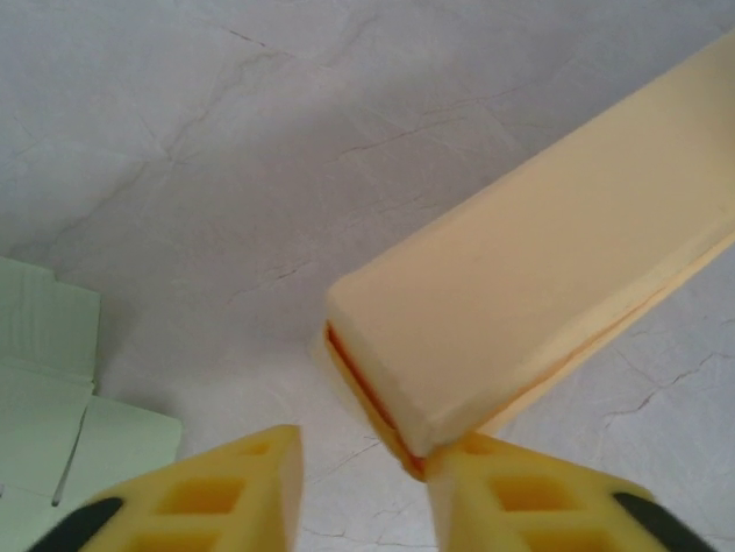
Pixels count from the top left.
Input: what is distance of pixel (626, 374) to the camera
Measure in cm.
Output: 21.4 centimeters
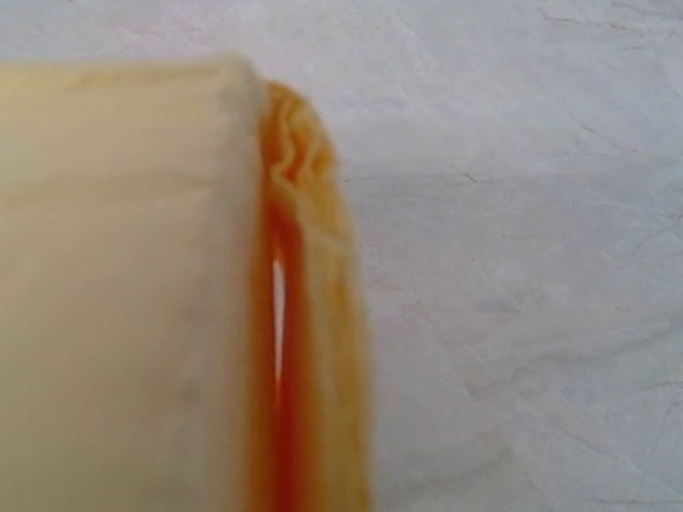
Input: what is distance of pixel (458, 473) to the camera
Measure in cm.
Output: 20.0 centimeters
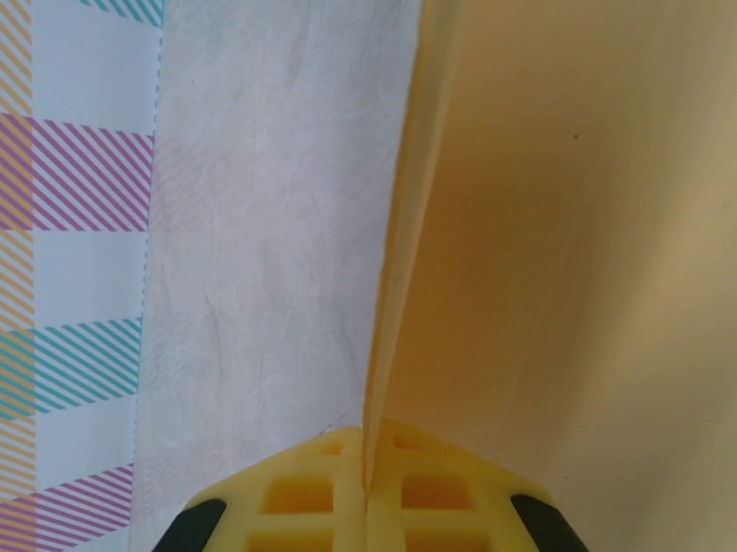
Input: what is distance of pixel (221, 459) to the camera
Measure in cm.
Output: 31.5 centimeters
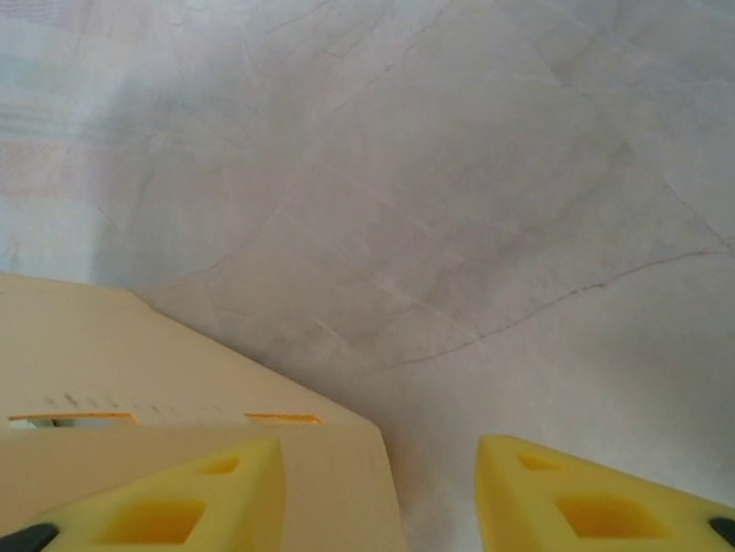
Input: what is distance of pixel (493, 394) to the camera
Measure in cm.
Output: 12.7 centimeters
